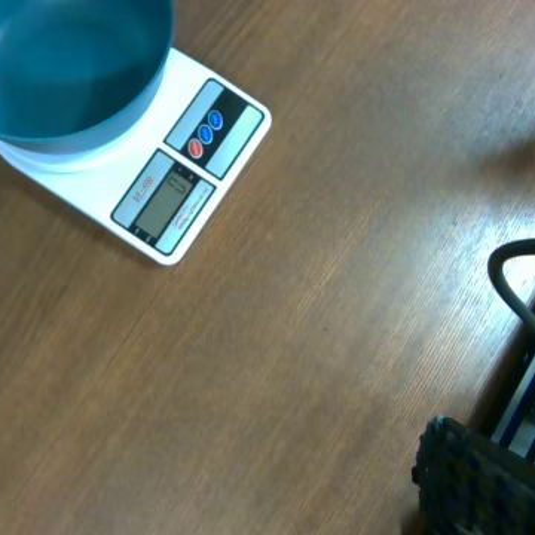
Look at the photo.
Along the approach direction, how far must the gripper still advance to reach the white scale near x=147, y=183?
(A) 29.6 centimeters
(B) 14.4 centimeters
(A)
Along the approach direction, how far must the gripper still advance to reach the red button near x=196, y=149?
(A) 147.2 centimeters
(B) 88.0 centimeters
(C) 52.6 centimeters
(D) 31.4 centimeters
(D)
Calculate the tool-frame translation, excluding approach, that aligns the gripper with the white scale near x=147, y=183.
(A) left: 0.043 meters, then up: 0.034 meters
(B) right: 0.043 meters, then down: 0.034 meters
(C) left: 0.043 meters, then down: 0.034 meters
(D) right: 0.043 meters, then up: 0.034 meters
(C)
